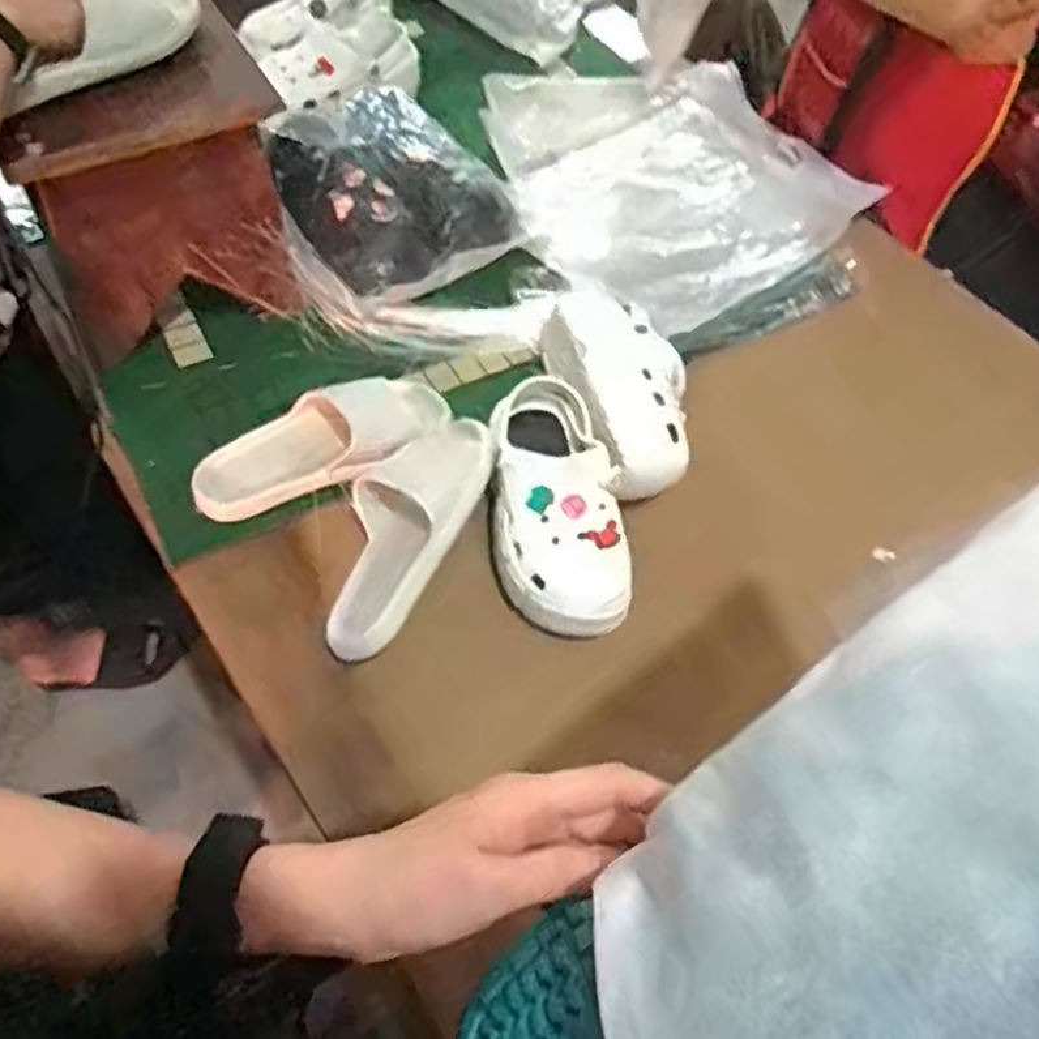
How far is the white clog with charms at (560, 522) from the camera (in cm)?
82.9
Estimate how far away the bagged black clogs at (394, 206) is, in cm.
104.0
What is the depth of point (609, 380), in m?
0.857
